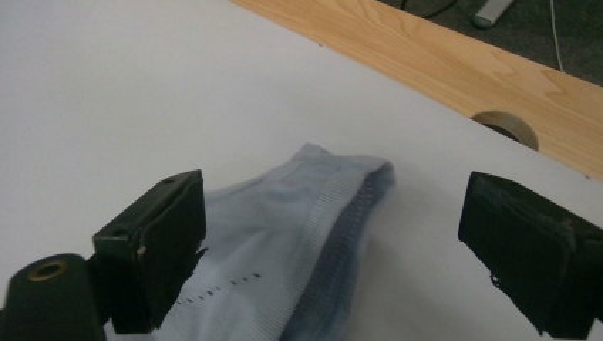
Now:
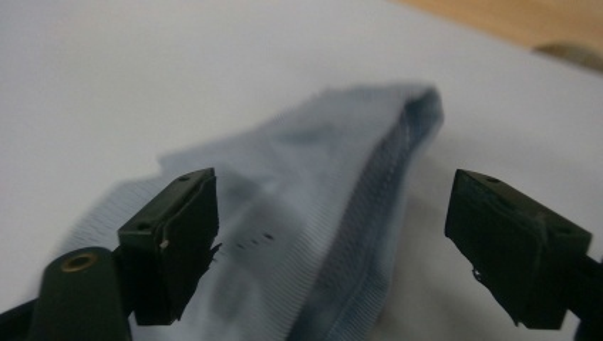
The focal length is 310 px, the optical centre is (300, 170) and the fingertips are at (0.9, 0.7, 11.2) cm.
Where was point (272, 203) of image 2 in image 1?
[260, 248]
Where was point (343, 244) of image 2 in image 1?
[317, 280]
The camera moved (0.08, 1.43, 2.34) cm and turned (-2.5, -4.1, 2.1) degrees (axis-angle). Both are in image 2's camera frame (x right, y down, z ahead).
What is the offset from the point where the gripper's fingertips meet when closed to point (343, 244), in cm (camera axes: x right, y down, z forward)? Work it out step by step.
Same point in image 1: (317, 280)
Lens distortion: small
Corrected for the turn = (317, 280) rotated by (2.5, 4.1, -2.1) degrees = (343, 265)
Parallax in y = 265 - 244 = 21 px
Pixels from centre = 265 - 170 = 95 px
Depth = (focal length · move down - pixels from centre · move ahead) / parallax = (310 · 1.43 - 95 · 2.34) / 21 = (443.3 - 222.3) / 21 = 221 / 21 = 10.5 cm
Right of the camera = (x - centre x) · depth / focal length = (343 - 300) · 10.5 / 310 = 1.5 cm
Down from the camera = (y - centre y) · depth / focal length = (244 - 170) · 10.5 / 310 = 2.5 cm
From the fingertips = (right, down, depth) - fingertips = (1.5, 2.5, 10.5) - (0.9, 0.7, 11.2) = (0.6, 1.8, -0.7) cm
Is that point where the fingertips would close? maybe
